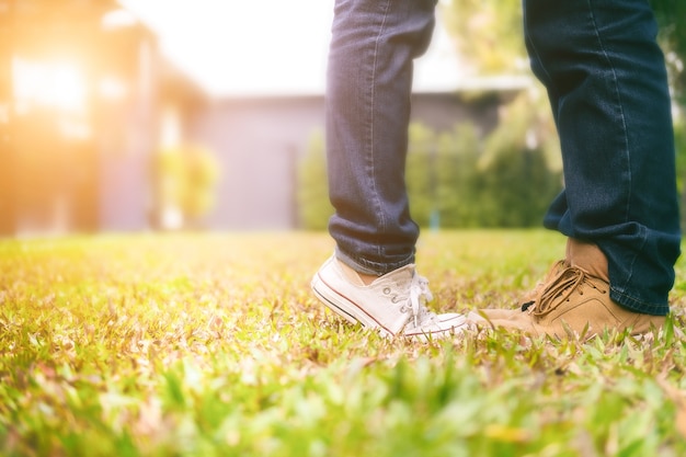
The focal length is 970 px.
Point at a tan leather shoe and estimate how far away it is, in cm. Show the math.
Location: (571, 309)
Opposite edges: (472, 313), (663, 316)
Apparent size = √((663 − 472)² + (316 − 313)²) = 191 px
Actual size ≈ 28.8 cm
Distance = focal length × actual size ÷ apparent size = 970 × 28.8 ÷ 191 = 146.3 cm
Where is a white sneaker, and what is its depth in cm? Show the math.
Location: (385, 301)
Opposite edges: (312, 280), (466, 327)
Apparent size = √((466 − 312)² + (327 − 280)²) = 161 px
Actual size ≈ 24.2 cm
Distance = focal length × actual size ÷ apparent size = 970 × 24.2 ÷ 161 = 145.8 cm
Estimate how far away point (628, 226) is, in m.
1.404
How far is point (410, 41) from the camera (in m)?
1.433
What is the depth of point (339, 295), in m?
1.477
